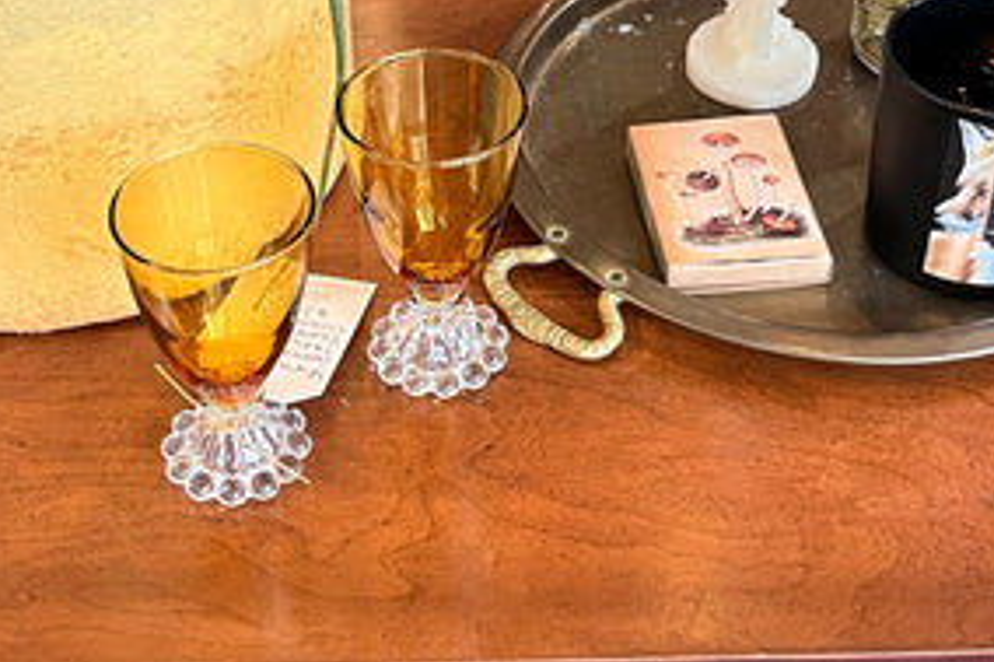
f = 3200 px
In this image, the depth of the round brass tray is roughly 1169 millimetres.
